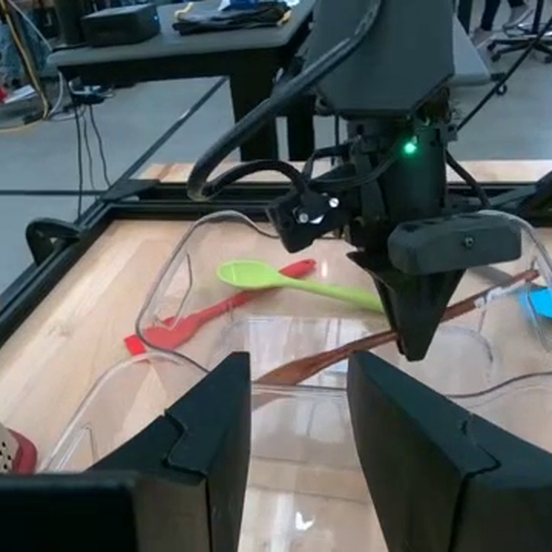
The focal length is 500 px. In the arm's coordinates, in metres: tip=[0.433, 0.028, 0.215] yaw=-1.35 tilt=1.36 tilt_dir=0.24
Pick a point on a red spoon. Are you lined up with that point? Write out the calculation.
Red spoon: pixel (169, 336)
Going straight down, the gripper lands: below the picture
Gap right in the picture ≈ -0.105 m
Gap up in the picture ≈ 0.279 m
Picture right, in the arm's axes = (cos(yaw), sin(yaw)) = (cos(-1.35), sin(-1.35)) = (0.219, -0.976)
Picture up, in the arm's axes = (-sin(yaw), cos(yaw)) = (0.976, 0.219)
Move = gap right × picture right + gap up × picture up = -0.105 × (0.219, -0.976) + 0.279 × (0.976, 0.219) = (0.249, 0.164) m
Goal = tip + move = (0.433, 0.028) + (0.249, 0.164) = (0.682, 0.192) m
Distance to move = √(0.249² + 0.164²) = 0.298 m
Lined up (within 0.02 m)? 0.298 ≥ 0.02, so no
